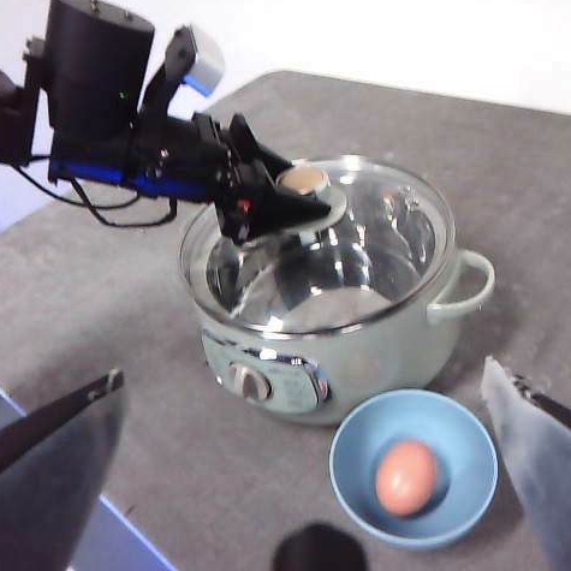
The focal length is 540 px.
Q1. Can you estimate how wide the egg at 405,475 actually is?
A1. ~4.4 cm.

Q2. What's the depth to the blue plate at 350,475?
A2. ~41.8 cm.

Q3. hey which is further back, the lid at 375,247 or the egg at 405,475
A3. The lid.

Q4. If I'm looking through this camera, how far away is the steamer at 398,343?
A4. ~41.8 cm.

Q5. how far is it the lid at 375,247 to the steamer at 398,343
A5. ~16.5 cm.

